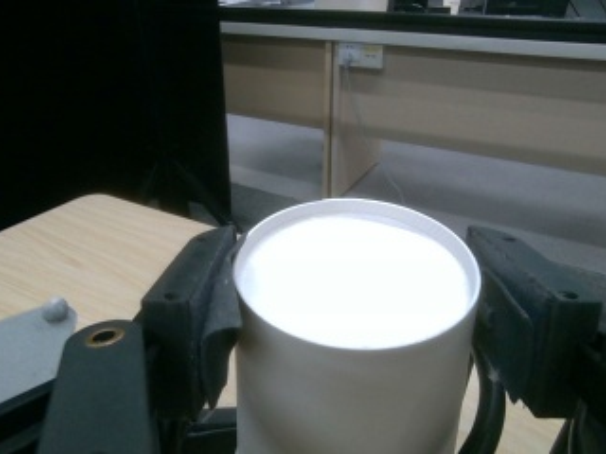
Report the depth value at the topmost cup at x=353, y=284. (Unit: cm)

8.6 centimetres

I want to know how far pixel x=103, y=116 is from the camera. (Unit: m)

1.272 metres

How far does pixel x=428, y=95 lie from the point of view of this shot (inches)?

53.8 inches

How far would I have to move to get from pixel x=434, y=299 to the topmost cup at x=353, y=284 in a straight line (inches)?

0.7 inches

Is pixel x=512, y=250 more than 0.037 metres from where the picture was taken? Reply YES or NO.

YES

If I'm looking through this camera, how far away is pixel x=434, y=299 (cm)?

8.2 centimetres

